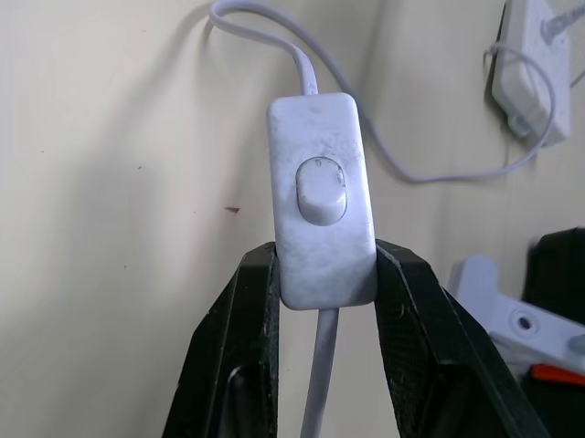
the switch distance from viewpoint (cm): 8.5
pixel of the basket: No basket in view.
